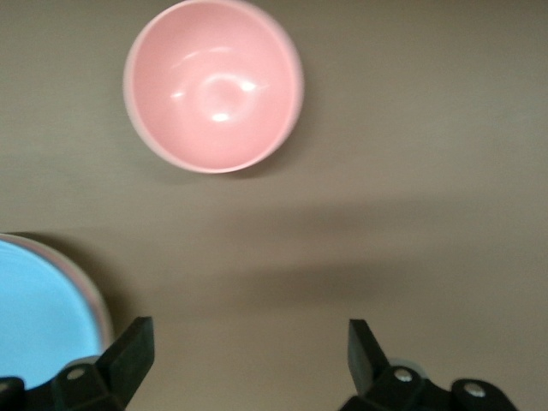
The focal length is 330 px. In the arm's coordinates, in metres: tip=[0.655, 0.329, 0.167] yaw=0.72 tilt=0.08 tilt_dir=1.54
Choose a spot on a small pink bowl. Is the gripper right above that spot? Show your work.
Small pink bowl: pixel (214, 84)
Where the gripper would land: (255, 256)
Error right in the picture ≈ -0.035 m
Error up in the picture ≈ 0.164 m
Picture right, in the arm's axes = (cos(yaw), sin(yaw)) = (cos(0.72), sin(0.72)) = (0.752, 0.659)
Picture up, in the arm's axes = (-sin(yaw), cos(yaw)) = (-0.659, 0.752)
Move = error right · picture right + error up · picture up = -0.035 · (0.752, 0.659) + 0.164 · (-0.659, 0.752) = (-0.134, 0.100) m
Goal = tip + move = (0.655, 0.329) + (-0.134, 0.100) = (0.521, 0.429) m
Distance to move = √((-0.134)² + 0.100²) = 0.167 m
Lined up (within 0.02 m)? 0.167 ≥ 0.02, so no
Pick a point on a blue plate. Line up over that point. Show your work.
Blue plate: pixel (38, 321)
Where the gripper would land: (255, 256)
Error right in the picture ≈ -0.203 m
Error up in the picture ≈ -0.054 m
Picture right, in the arm's axes = (cos(yaw), sin(yaw)) = (cos(0.72), sin(0.72)) = (0.752, 0.659)
Picture up, in the arm's axes = (-sin(yaw), cos(yaw)) = (-0.659, 0.752)
Move = error right · picture right + error up · picture up = -0.203 · (0.752, 0.659) + (-0.054) · (-0.659, 0.752) = (-0.117, -0.174) m
Goal = tip + move = (0.655, 0.329) + (-0.117, -0.174) = (0.538, 0.155) m
Distance to move = √((-0.117)² + (-0.174)²) = 0.210 m
Already lined up (within 0.02 m)? 0.210 ≥ 0.02, so no
